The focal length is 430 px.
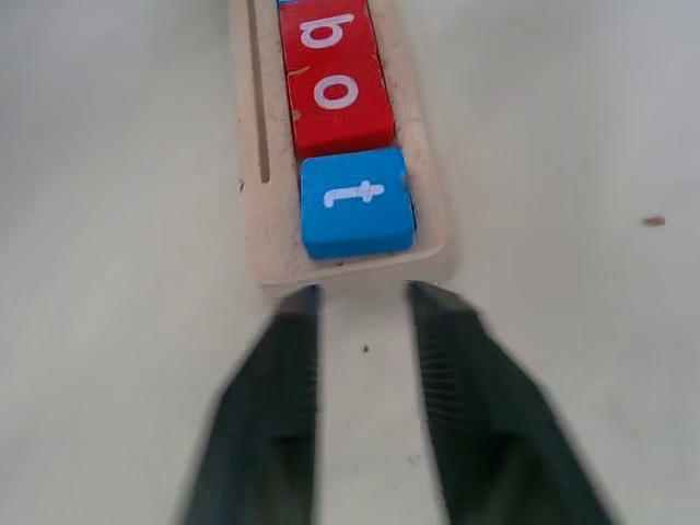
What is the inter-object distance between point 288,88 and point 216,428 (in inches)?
4.57

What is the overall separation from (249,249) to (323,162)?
34 millimetres

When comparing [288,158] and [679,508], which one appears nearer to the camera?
[679,508]

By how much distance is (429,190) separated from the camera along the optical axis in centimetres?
12.8

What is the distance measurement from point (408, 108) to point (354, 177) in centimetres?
3.4

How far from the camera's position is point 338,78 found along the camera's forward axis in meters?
0.141

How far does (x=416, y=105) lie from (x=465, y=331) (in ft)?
0.297

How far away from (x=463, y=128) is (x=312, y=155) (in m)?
0.050

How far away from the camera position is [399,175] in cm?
12.3

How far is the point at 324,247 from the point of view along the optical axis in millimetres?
117

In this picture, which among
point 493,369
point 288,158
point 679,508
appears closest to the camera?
point 493,369

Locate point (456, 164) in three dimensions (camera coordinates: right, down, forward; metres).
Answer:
(0.035, -0.031, 0.135)

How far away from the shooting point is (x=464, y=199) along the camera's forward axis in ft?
0.429

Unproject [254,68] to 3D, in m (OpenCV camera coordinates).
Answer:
(-0.032, -0.069, 0.153)

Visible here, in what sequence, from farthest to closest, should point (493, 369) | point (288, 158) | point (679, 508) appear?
1. point (288, 158)
2. point (679, 508)
3. point (493, 369)

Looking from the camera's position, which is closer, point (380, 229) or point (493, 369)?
point (493, 369)

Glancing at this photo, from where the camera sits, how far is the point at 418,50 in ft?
0.499

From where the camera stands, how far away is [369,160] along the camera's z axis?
12.6 cm

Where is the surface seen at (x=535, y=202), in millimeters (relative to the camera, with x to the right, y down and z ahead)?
(58, -18, 131)

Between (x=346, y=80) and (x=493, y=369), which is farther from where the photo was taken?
(x=346, y=80)

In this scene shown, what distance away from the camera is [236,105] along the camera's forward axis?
0.149 meters

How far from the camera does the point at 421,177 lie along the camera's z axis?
13.0cm

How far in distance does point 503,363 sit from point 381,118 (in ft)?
0.295
